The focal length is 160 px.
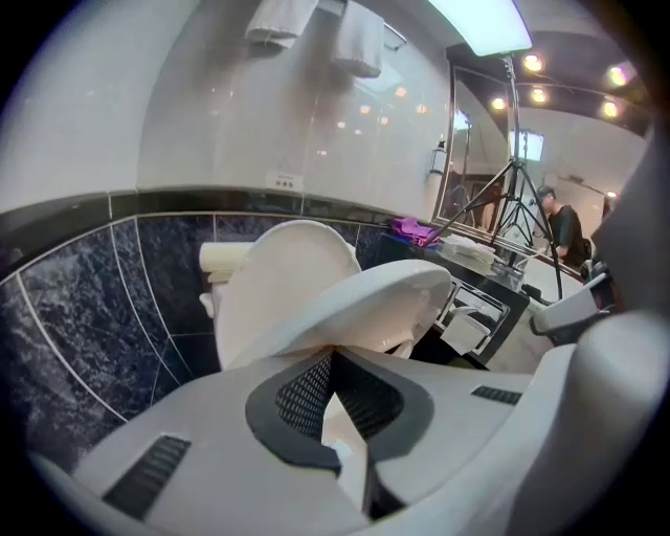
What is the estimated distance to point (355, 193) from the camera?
1.650ft

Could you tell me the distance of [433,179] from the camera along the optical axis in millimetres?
645

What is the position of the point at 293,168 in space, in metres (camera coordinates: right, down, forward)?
(-0.105, -0.269, 0.388)

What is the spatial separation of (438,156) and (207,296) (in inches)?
38.76

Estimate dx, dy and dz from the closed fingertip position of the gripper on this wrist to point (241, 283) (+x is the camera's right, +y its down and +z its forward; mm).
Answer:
(-161, -24, 136)

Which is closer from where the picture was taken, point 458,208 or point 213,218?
point 213,218

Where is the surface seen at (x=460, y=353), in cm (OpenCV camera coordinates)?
(38.1, 26.1, 36.0)

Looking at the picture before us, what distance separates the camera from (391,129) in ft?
1.481

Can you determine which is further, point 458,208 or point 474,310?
point 458,208

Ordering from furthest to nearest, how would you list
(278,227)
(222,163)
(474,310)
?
(474,310)
(222,163)
(278,227)

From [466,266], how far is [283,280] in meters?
0.487

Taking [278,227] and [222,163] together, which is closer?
[278,227]

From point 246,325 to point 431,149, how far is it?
3.118 feet

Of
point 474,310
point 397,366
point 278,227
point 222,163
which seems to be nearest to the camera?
point 397,366

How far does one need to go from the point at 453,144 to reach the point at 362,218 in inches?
28.83

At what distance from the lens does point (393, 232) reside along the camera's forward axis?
61.7cm

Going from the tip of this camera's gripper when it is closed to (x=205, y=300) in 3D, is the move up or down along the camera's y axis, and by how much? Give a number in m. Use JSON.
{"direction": "down", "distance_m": 0.029}

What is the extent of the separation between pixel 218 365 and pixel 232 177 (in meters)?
0.716

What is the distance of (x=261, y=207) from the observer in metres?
0.393

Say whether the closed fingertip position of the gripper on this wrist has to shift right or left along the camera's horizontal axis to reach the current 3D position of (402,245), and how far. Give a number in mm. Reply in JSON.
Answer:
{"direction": "right", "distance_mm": 251}

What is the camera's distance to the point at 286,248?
0.281 metres

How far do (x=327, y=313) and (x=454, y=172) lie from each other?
3.499ft

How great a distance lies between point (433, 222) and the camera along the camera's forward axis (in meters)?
0.756

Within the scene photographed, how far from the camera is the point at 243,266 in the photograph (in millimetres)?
241

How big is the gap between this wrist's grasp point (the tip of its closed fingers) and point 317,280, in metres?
0.220

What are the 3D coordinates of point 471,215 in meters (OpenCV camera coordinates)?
(0.792, -0.289, 0.706)

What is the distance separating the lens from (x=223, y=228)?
1.209ft
